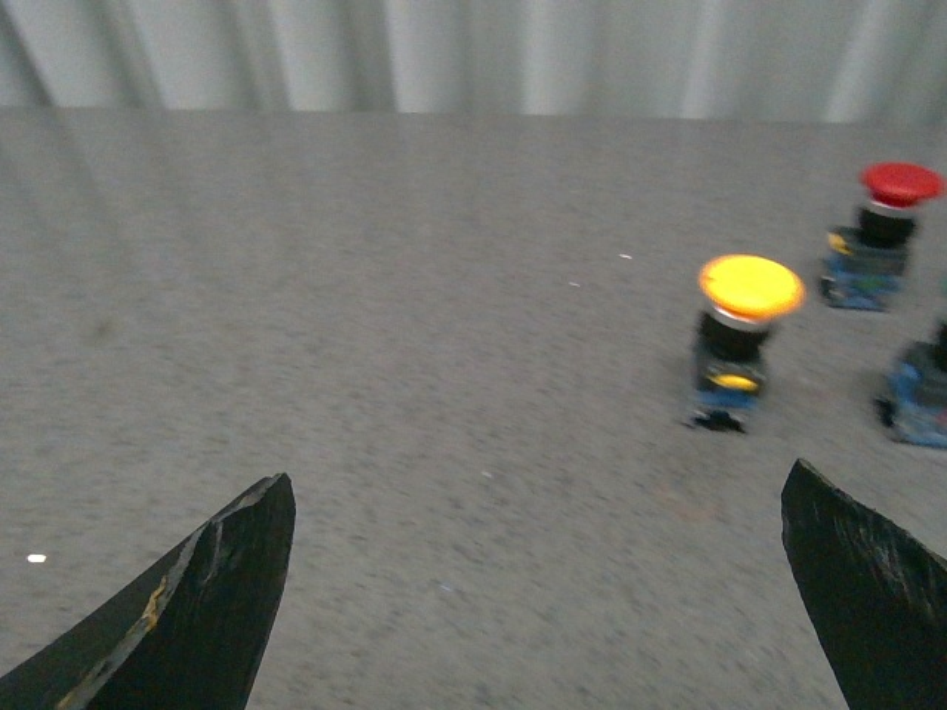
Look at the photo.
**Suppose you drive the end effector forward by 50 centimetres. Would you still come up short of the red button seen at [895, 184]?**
no

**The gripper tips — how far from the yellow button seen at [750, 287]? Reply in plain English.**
The gap from the gripper tips to the yellow button seen at [750, 287] is around 19 centimetres.

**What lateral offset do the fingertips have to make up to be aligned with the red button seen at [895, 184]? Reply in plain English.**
The horizontal offset in the image from the tool tip to the red button seen at [895, 184] is 22 centimetres right.

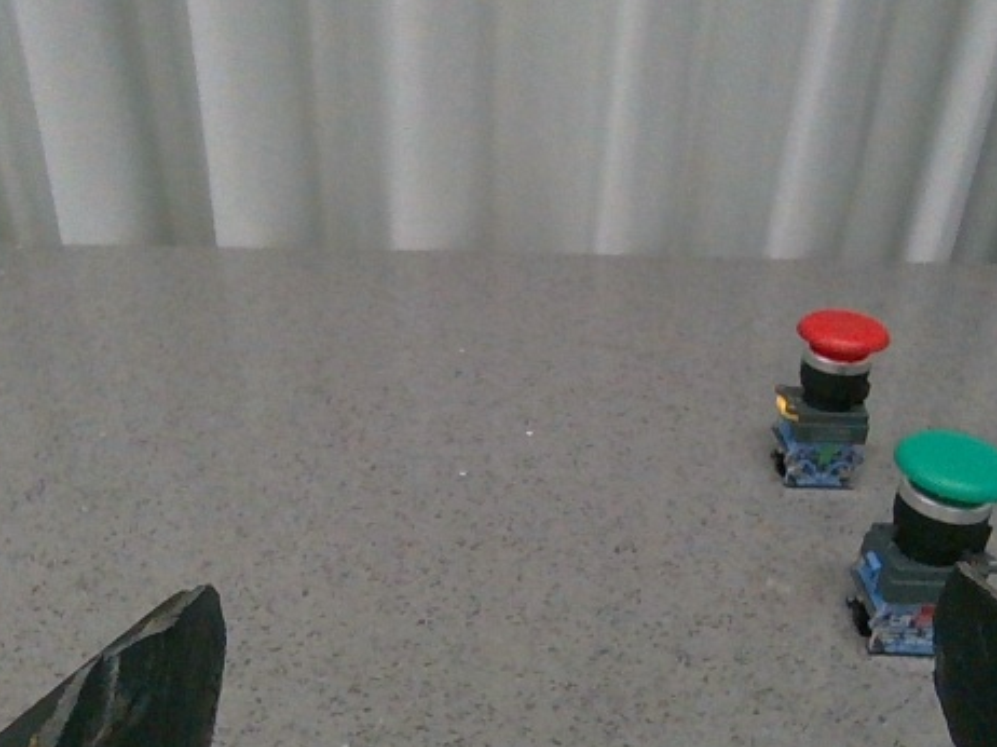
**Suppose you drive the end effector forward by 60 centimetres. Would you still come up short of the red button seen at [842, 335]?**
no

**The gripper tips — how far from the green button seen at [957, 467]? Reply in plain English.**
The gap from the gripper tips to the green button seen at [957, 467] is around 23 centimetres.

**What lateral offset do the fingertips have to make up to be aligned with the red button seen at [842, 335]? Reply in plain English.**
The horizontal offset in the image from the tool tip to the red button seen at [842, 335] is 14 centimetres right.

